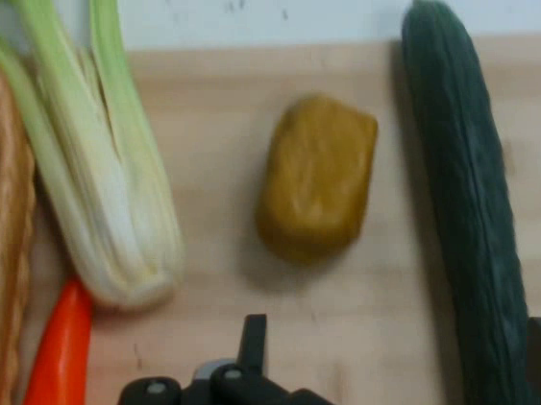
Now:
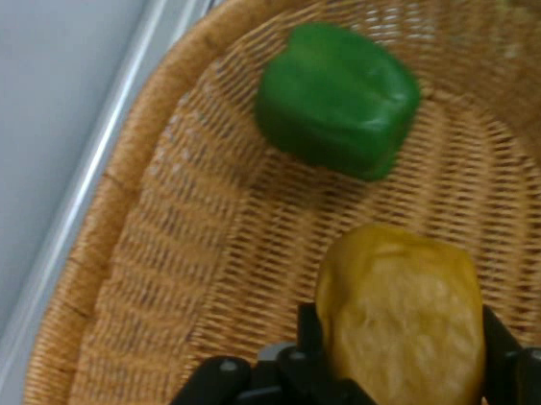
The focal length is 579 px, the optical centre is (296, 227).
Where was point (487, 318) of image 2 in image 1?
on the gripper
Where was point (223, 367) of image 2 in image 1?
on the gripper
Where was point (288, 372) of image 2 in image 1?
on the gripper
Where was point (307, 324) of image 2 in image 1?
on the gripper
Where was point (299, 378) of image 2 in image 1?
on the gripper
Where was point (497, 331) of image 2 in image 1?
on the gripper
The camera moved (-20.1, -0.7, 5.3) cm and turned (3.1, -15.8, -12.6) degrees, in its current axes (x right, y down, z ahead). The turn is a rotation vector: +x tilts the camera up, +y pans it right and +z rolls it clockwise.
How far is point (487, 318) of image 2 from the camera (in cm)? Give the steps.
In image 1: it moves with the camera, so can't triangulate
Depth ≈ 16.0 cm
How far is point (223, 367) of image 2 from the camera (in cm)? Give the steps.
In image 1: it moves with the camera, so can't triangulate
Depth ≈ 13.0 cm
